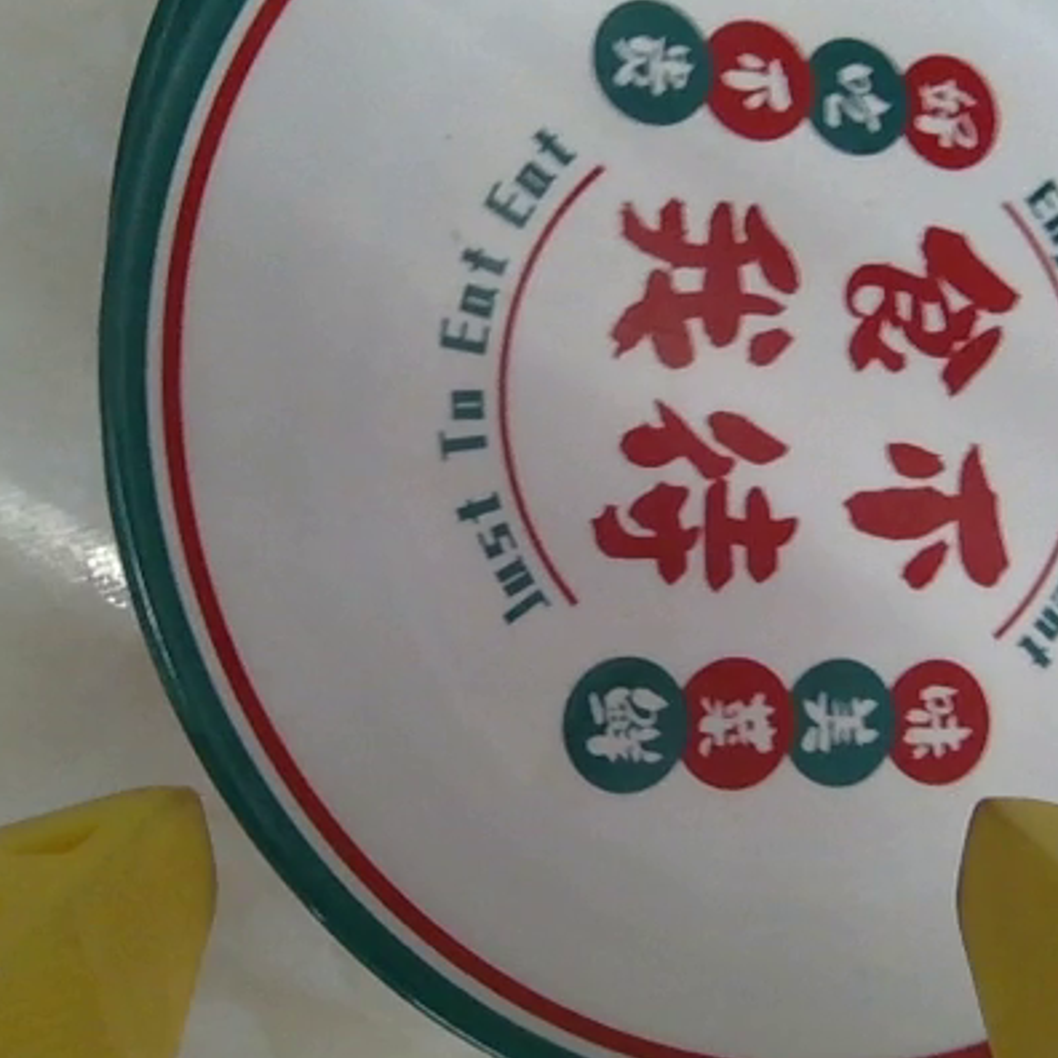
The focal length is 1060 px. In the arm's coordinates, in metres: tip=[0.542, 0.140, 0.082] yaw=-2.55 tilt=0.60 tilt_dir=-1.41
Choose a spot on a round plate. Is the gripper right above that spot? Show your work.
Round plate: at (776, 332)
Going straight down, the gripper lands at: (510, 770)
Offset right in the image ≈ 0.035 m
Offset up in the image ≈ 0.055 m
Image right, in the arm's axes = (cos(yaw), sin(yaw)) = (cos(-2.55), sin(-2.55)) = (-0.830, -0.558)
Image up, in the arm's axes = (-sin(yaw), cos(yaw)) = (0.558, -0.830)
Move = offset right · image right + offset up · image up = 0.035 · (-0.830, -0.558) + 0.055 · (0.558, -0.830) = (0.002, -0.065) m
New position = tip + move = (0.542, 0.140) + (0.002, -0.065) = (0.544, 0.075) m
Distance to move = √(0.002² + (-0.065)²) = 0.065 m
Lined up (within 0.02 m)? 0.065 ≥ 0.02, so no
